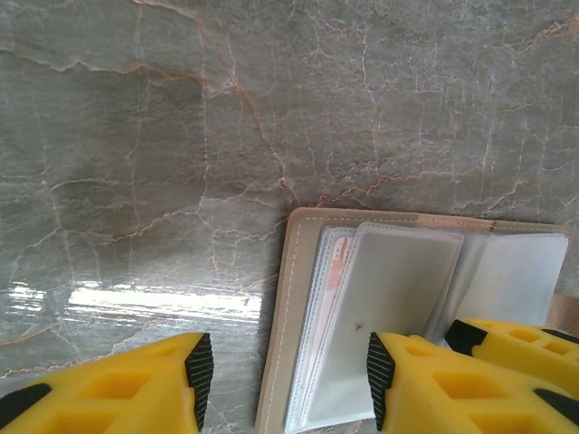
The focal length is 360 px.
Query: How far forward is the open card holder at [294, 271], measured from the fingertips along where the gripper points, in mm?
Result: approximately 45 millimeters
